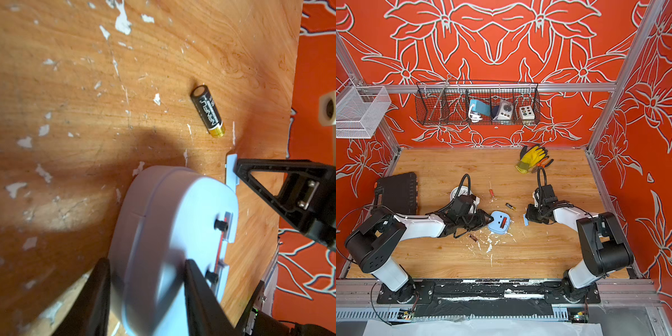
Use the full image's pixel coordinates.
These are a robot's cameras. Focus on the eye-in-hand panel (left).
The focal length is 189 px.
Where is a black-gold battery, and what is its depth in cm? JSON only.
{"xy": [207, 115], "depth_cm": 15.7}
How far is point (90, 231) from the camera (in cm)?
9.8
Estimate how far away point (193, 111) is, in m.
0.156
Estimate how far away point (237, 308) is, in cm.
31.2
